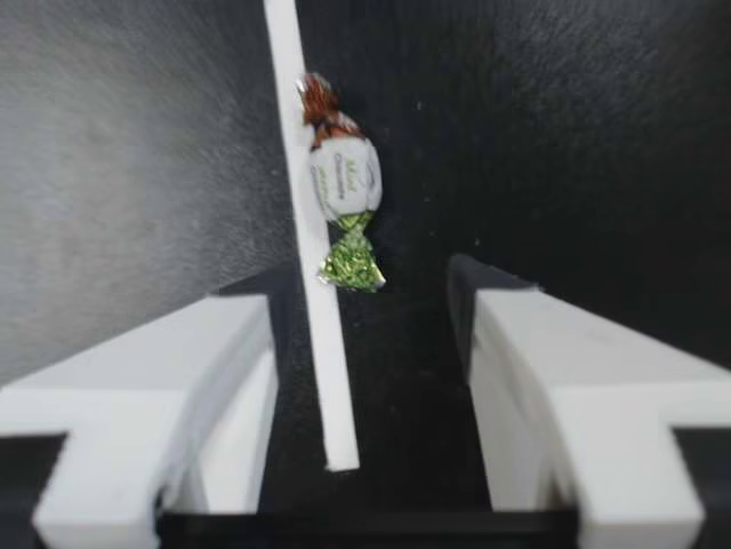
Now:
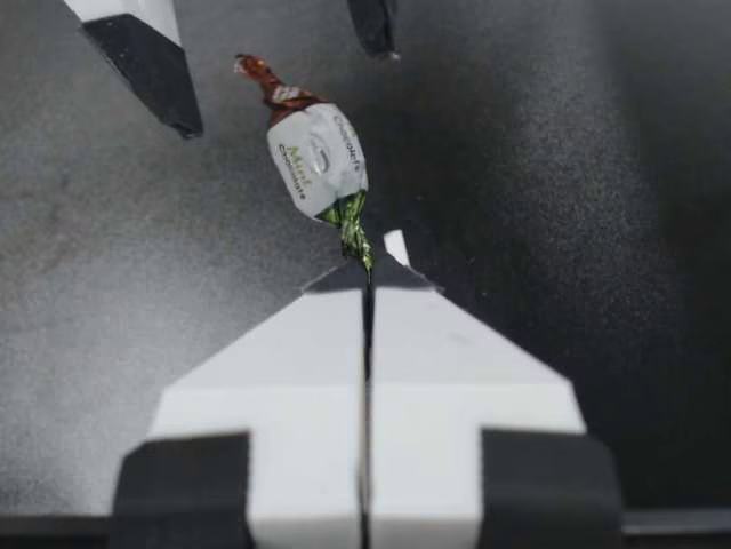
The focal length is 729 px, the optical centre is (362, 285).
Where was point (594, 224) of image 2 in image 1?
[612, 31]
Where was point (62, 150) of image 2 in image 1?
out of view
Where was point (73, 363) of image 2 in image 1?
out of view
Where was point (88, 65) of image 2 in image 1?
out of view
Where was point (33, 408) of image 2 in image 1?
out of view
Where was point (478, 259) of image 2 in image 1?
[421, 70]
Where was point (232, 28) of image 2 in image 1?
out of view
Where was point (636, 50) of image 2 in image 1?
out of view
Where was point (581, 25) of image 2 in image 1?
out of view
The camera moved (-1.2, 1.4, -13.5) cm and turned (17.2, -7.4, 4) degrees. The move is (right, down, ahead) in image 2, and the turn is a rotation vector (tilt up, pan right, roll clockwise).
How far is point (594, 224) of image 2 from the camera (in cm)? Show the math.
Match in image 1: (612, 31)
Lens distortion: small
Corrected for the turn = (612, 31) rotated by (-17.2, 7.4, -4) degrees = (693, 233)
Parallax in x = 693 - 594 = 99 px
Pixels from centre = 693 - 362 = 331 px
Depth = (focal length * move right - pixels from centre * move ahead) / parallax = (729 * (-1.2) - 331 * (-13.5)) / 99 = (-874.8 - (-4468.5)) / 99 = 3593.7 / 99 = 36.3 cm
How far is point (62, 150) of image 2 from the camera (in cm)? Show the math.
Match in image 1: out of view, so can't triangulate
Depth: about 44.8 cm
